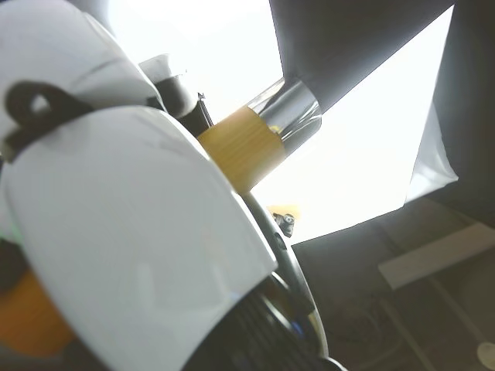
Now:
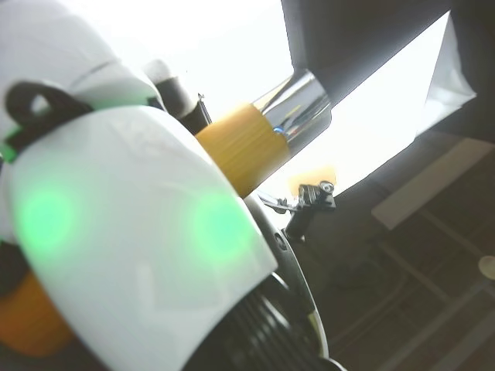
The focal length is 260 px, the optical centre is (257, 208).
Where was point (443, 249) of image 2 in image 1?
[444, 322]
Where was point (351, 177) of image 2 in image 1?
[341, 222]
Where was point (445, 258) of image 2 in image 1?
[445, 333]
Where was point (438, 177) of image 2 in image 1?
[453, 250]
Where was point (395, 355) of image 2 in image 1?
out of view
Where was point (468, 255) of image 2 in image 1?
[470, 336]
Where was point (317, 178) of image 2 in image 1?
[284, 211]
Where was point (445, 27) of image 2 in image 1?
[425, 123]
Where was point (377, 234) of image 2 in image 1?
[379, 290]
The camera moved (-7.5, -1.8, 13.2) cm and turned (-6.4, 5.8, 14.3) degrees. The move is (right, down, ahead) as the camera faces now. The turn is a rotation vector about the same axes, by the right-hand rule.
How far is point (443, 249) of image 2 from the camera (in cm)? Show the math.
In image 1: (444, 322)
Lens distortion: too large to triangulate
Estimated depth ≈ 171.6 cm
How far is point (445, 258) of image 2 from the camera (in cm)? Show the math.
In image 1: (445, 333)
Lens distortion: too large to triangulate
Estimated depth ≈ 169.4 cm
